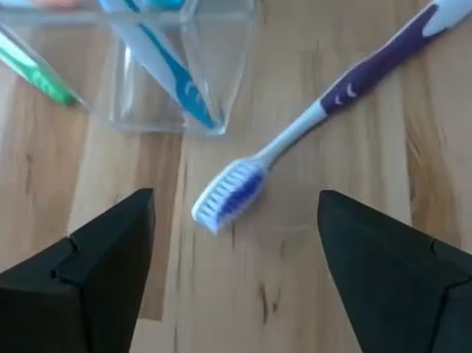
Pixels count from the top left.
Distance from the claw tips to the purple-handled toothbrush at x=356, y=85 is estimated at three inches.
